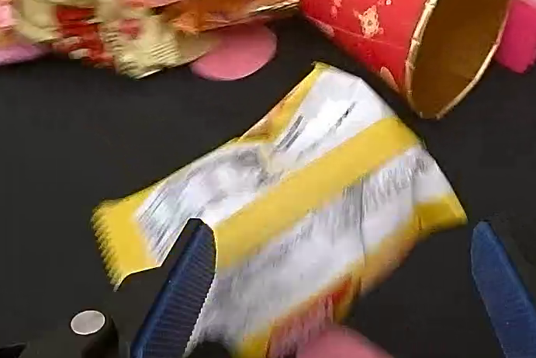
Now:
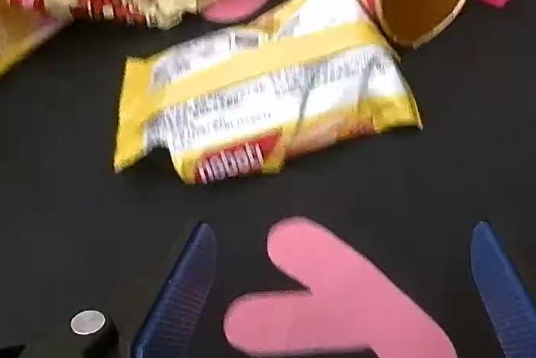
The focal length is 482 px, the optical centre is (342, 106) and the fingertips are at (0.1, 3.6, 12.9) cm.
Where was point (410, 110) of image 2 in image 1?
[456, 206]
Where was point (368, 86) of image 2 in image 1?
[417, 197]
